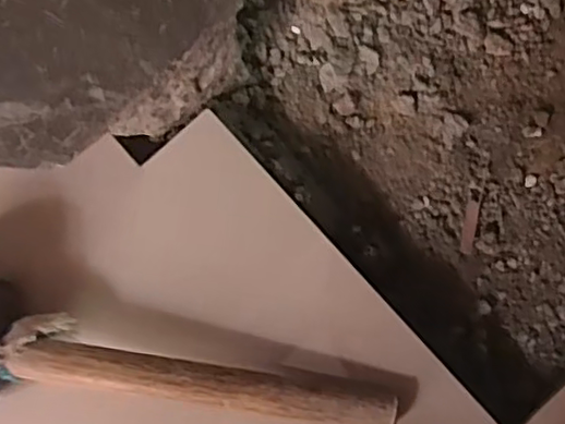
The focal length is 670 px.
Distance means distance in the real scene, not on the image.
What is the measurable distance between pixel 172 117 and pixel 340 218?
13.0 centimetres

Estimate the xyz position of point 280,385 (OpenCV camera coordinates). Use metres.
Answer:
(0.001, 0.113, 0.447)

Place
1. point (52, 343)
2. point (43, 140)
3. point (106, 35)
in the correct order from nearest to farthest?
1. point (106, 35)
2. point (43, 140)
3. point (52, 343)

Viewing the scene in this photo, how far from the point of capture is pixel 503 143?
466mm

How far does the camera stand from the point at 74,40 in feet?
0.85

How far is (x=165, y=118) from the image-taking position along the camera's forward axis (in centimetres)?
44.8

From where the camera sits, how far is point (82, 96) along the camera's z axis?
0.30m

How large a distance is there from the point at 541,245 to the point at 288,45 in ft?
0.77

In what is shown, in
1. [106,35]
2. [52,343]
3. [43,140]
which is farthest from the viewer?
[52,343]

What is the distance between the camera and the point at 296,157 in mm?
474

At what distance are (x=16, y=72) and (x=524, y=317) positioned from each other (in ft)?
1.21

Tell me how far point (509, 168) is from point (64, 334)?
0.32 metres

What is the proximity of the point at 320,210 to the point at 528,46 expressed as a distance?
0.640 ft

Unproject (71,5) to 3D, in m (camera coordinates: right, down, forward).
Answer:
(-0.071, -0.071, 0.242)

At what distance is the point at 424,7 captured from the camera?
0.47 metres

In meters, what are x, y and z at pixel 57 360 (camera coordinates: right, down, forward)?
(-0.135, 0.090, 0.441)

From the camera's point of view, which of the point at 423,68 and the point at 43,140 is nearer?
the point at 43,140

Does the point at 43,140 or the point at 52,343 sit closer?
the point at 43,140

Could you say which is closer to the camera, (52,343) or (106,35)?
(106,35)

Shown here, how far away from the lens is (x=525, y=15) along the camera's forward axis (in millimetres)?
467

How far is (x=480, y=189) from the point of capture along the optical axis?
470 millimetres

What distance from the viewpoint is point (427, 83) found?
18.72 inches

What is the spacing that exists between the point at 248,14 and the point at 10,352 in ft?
0.89
